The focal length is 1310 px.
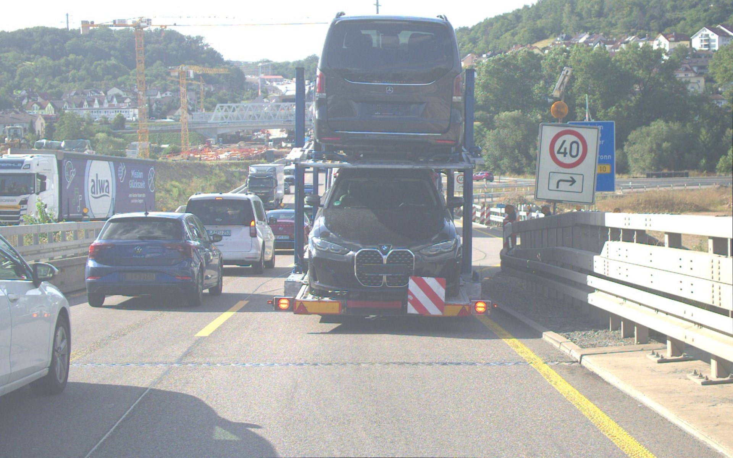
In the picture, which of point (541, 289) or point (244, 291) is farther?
point (244, 291)

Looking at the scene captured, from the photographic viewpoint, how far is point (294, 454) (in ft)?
26.0

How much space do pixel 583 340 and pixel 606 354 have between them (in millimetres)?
1437

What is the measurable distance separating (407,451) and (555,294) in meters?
12.6

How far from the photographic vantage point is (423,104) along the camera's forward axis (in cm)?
1550

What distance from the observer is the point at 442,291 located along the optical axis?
1475cm

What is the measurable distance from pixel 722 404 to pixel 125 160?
5846 centimetres

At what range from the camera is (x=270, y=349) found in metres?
13.7

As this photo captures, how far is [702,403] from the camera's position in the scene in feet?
31.3

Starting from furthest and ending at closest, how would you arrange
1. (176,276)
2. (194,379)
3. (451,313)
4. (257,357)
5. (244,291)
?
(244,291)
(176,276)
(451,313)
(257,357)
(194,379)

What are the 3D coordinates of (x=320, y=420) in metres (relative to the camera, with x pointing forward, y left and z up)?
(9.13, 0.30, -1.36)

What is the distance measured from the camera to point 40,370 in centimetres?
934

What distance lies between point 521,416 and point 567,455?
1.36 meters

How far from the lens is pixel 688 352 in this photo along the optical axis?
11.6m

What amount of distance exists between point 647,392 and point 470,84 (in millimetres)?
6160

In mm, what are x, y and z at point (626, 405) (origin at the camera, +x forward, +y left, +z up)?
(9750, -1954, -1340)

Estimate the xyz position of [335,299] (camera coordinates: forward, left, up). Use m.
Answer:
(15.36, 0.33, -0.88)

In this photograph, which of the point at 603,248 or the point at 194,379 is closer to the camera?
the point at 194,379

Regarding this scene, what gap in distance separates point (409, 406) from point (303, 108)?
29.8 feet

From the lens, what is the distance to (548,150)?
27.0 m

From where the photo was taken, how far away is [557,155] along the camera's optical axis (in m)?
27.1

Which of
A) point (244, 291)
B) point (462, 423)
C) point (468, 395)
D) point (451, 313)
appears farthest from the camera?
point (244, 291)
